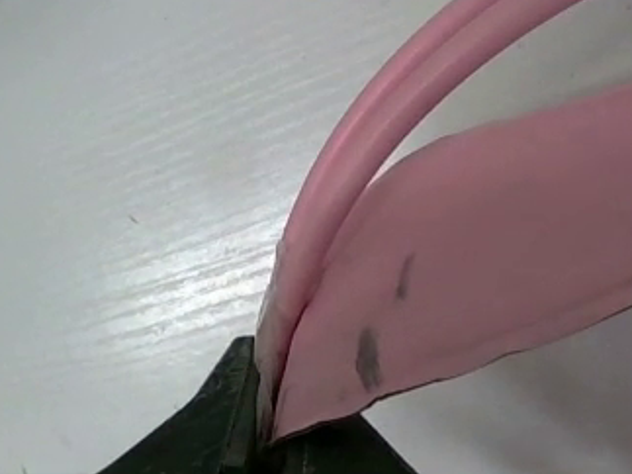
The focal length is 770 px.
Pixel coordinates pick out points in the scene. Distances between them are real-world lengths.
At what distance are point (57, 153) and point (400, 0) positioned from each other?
0.117m

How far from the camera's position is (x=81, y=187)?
246 mm

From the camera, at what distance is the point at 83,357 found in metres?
0.252

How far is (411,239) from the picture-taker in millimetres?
105

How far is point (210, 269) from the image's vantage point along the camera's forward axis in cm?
23.9

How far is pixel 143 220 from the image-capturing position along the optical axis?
242 millimetres

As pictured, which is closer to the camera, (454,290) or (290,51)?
(454,290)

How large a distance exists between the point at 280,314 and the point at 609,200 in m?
0.049

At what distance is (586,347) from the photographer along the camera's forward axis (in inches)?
8.47

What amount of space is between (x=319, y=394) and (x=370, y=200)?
0.031m

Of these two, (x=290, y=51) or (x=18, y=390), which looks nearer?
(x=290, y=51)

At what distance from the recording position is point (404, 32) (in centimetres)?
21.9

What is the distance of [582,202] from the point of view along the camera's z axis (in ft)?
0.324

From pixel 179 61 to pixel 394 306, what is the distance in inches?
6.16

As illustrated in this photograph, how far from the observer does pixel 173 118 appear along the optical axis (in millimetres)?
237

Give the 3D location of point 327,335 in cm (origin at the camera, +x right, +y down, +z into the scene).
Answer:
(0.2, 1.4, 10.5)

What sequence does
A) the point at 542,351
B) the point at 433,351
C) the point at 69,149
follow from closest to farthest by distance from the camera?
the point at 433,351
the point at 542,351
the point at 69,149

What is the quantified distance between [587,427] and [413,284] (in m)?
0.142

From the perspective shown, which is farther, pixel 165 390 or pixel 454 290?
pixel 165 390

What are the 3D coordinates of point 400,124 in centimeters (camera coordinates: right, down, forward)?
(1.2, -1.6, 11.3)

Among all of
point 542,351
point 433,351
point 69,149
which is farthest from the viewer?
point 69,149

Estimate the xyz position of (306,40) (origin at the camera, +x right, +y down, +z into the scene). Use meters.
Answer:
(-0.003, -0.057, 0.225)

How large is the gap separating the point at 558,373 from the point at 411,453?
50 mm
